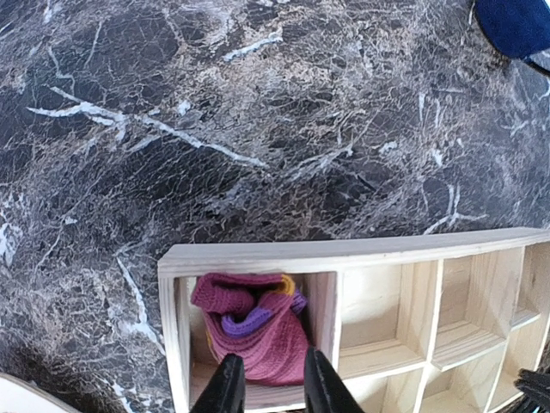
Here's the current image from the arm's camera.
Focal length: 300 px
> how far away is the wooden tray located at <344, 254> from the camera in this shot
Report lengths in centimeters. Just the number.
13.2
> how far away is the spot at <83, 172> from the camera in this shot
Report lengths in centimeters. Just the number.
15.7
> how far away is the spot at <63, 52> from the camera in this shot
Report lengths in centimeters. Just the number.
15.0
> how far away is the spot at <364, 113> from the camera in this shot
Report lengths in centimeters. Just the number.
18.5
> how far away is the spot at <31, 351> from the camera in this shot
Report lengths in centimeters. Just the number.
15.0
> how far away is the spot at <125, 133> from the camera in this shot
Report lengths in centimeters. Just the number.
16.1
